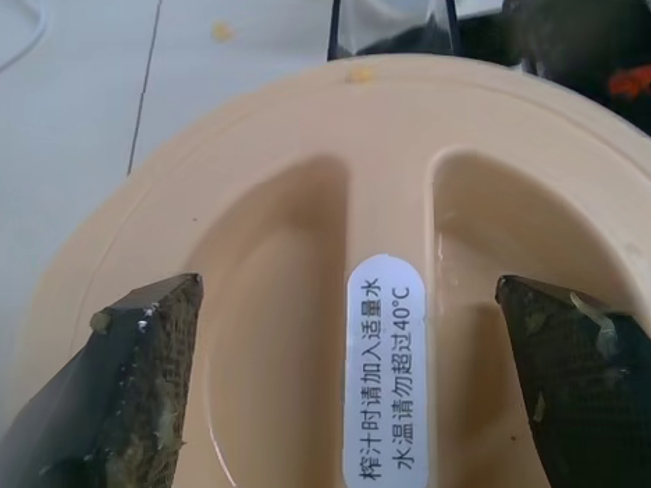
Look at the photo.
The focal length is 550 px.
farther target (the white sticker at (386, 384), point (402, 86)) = point (402, 86)
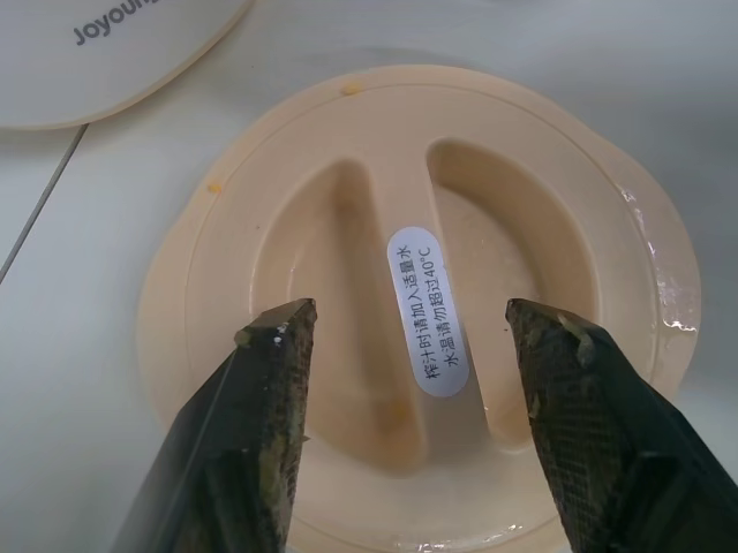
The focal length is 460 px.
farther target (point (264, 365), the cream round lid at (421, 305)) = cream round lid at (421, 305)
